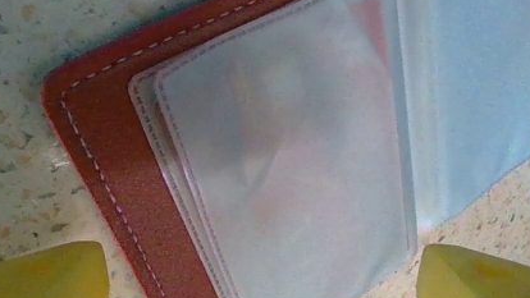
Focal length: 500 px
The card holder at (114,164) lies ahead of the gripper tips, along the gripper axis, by 0.9 centimetres.
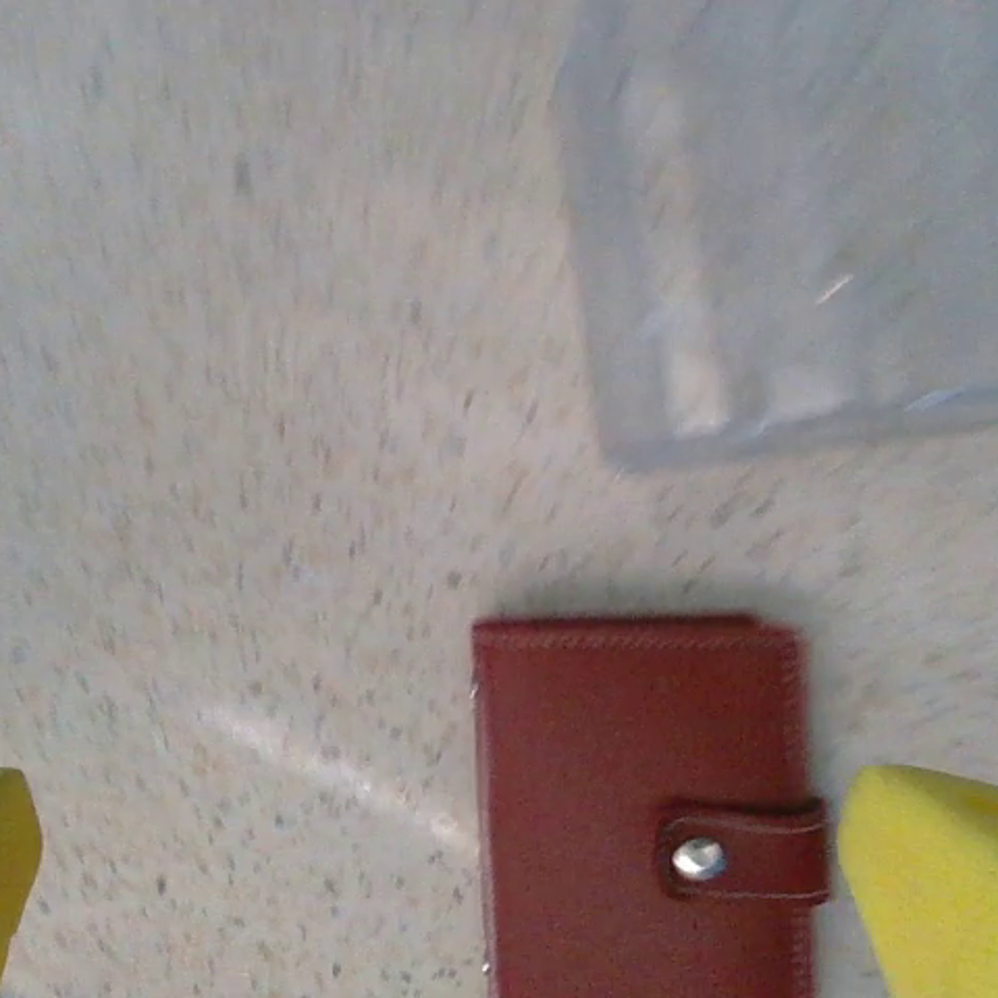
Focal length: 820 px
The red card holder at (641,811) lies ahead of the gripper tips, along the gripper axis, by 7.3 centimetres.
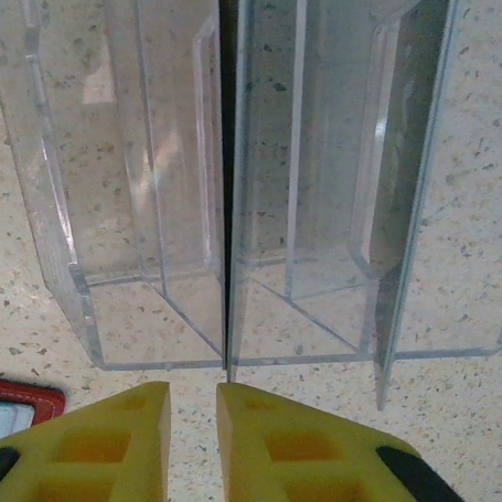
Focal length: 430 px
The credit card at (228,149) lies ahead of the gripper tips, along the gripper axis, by 6.6 centimetres.
